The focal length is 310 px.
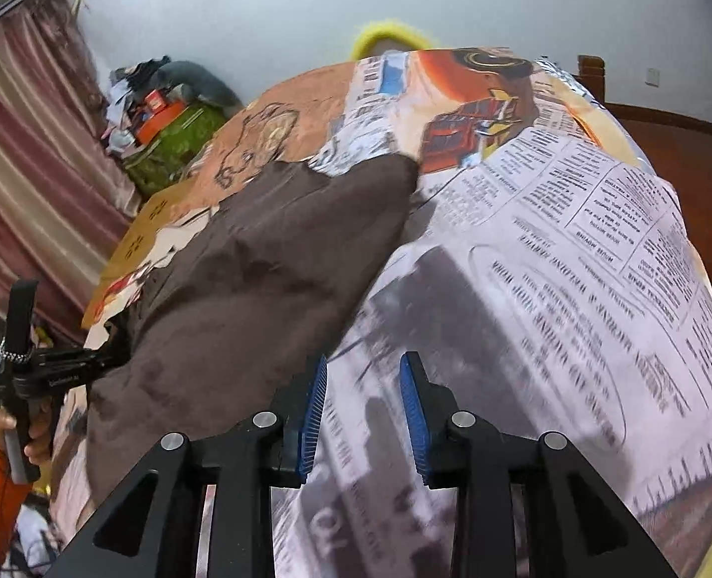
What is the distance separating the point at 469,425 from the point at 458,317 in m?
0.084

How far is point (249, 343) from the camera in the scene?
0.181 metres

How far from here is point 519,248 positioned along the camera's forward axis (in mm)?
157

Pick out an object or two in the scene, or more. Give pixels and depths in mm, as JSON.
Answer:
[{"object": "newspaper-print sheet", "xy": [594, 266], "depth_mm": 125}, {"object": "brown garment", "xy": [250, 281], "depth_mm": 207}]

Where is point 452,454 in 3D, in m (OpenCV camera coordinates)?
(0.024, 0.042, 0.067)

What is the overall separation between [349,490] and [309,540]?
1.41 inches

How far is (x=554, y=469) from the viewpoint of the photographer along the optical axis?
5.3 centimetres

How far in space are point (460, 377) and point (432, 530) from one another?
78mm

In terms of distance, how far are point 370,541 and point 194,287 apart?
21.1cm

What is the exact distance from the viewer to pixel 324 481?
0.138m

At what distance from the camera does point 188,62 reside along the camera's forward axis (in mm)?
1089

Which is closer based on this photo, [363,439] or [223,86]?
[363,439]

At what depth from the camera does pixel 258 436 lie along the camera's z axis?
71 mm

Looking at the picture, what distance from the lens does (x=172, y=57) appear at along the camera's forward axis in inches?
44.56

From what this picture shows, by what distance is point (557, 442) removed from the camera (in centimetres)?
6.2

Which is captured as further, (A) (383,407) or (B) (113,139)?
(B) (113,139)

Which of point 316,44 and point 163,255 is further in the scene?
point 316,44

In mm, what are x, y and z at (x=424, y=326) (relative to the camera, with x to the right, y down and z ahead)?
(37, 20, 162)
